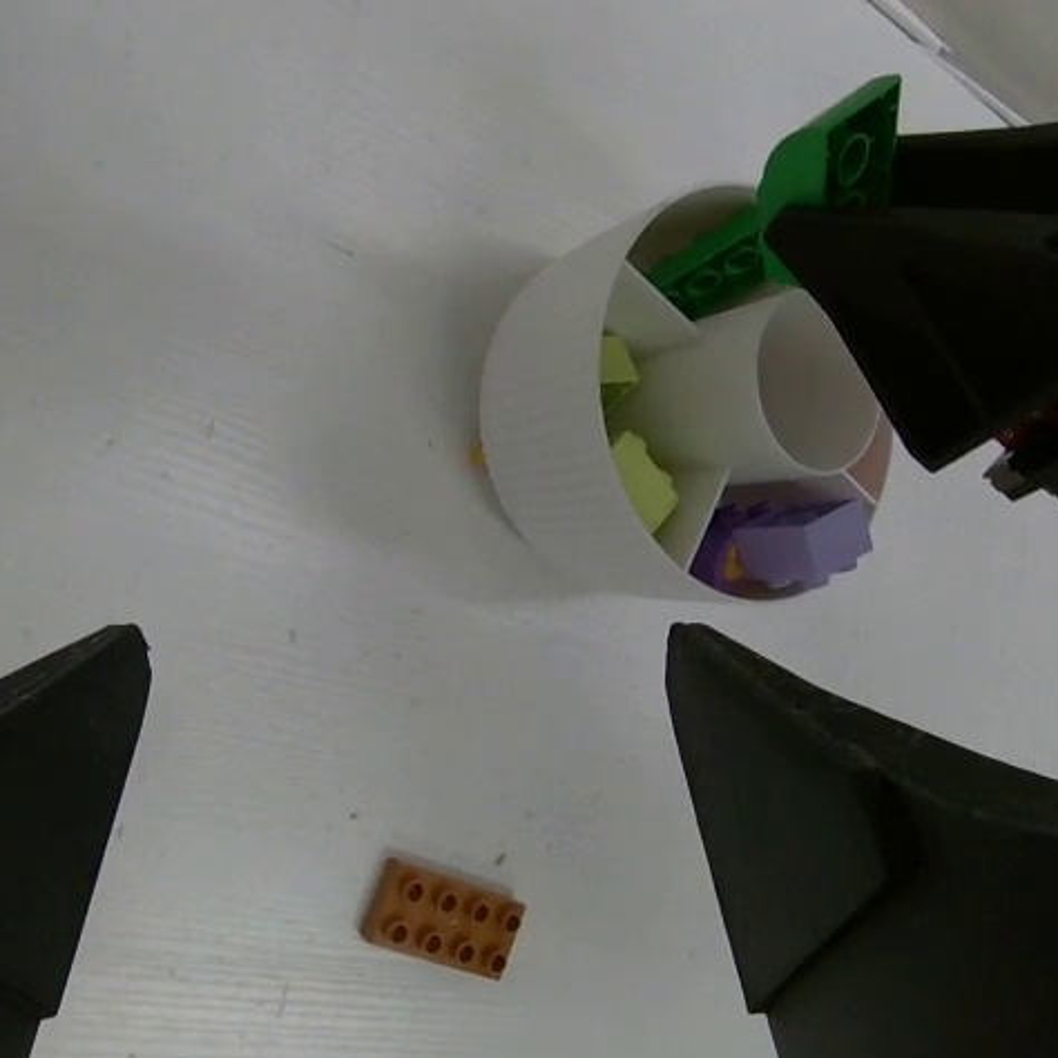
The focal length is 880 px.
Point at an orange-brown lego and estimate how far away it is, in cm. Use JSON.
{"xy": [436, 916], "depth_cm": 34.2}
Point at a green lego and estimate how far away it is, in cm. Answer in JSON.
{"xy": [838, 161], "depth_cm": 22.5}
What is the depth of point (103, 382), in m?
0.29
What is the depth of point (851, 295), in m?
0.23
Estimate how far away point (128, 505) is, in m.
0.30
